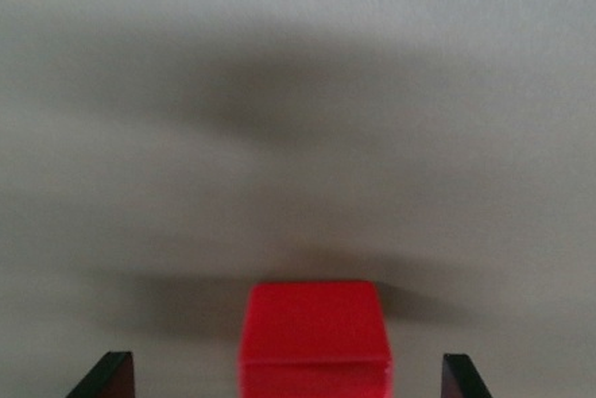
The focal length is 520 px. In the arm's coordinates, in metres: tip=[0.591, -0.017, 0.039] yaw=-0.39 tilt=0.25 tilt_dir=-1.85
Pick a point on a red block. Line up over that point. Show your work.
Red block: pixel (316, 363)
Where the gripper would land: (289, 365)
Offset right in the picture ≈ 0.008 m
Offset up in the picture ≈ 0.001 m
Picture right, in the arm's axes = (cos(yaw), sin(yaw)) = (cos(-0.39), sin(-0.39)) = (0.925, -0.380)
Picture up, in the arm's axes = (-sin(yaw), cos(yaw)) = (0.380, 0.925)
Move = offset right × picture right + offset up × picture up = 0.008 × (0.925, -0.380) + 0.001 × (0.380, 0.925) = (0.008, -0.002) m
New position = tip + move = (0.591, -0.017) + (0.008, -0.002) = (0.599, -0.019) m
Length of the move = √(0.008² + (-0.002)²) = 0.008 m
Lined up to begin with (within 0.02 m)? 0.008 < 0.02, so yes
